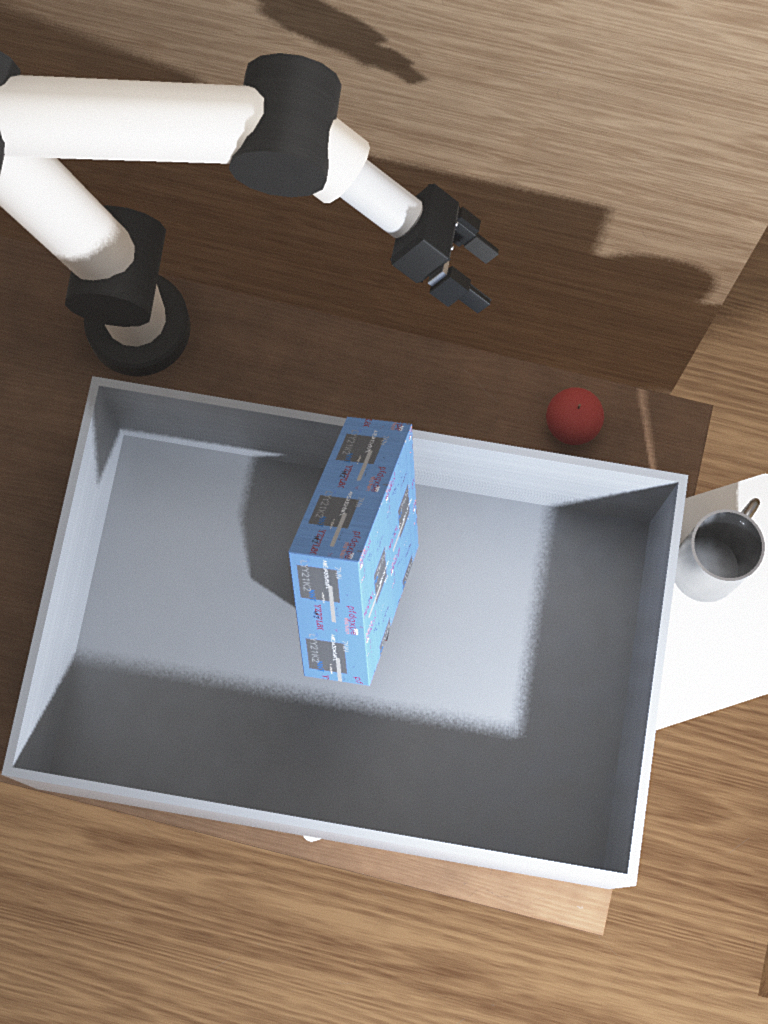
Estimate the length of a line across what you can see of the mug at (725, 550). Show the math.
Physical size ≈ 7.5 cm
Opposite edges: (698, 523), (749, 574)
Apparent size = √((749 − 698)² + (574 − 523)²) = 72 px
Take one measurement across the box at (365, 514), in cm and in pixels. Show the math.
Physical size ≈ 25.4 cm
Opposite edges: (309, 676), (397, 422)
Apparent size = √((397 − 309)² + (676 − 422)²) = 269 px
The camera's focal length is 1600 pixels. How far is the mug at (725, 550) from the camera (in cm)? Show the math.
Distance from the camera = focal length × physical size ÷ apparent size = 1600 × 7.5 ÷ 72 = 166.7 cm
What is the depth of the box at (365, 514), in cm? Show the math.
Distance from the camera = focal length × physical size ÷ apparent size = 1600 × 25.4 ÷ 269 = 151.1 cm
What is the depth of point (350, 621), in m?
1.430
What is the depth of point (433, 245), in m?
1.456
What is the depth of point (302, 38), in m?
1.634
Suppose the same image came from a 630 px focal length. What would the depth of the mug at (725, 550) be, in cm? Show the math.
Distance from the camera = focal length × physical size ÷ apparent size = 630 × 7.5 ÷ 72 = 65.6 cm
